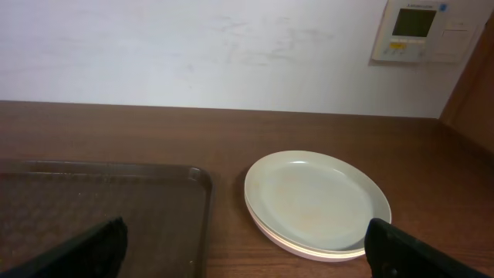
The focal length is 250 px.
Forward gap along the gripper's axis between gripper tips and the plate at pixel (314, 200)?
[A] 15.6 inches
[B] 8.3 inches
B
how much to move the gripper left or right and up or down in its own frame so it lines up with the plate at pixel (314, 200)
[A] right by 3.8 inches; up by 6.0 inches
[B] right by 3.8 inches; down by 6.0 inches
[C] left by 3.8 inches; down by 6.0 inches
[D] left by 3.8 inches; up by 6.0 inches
B
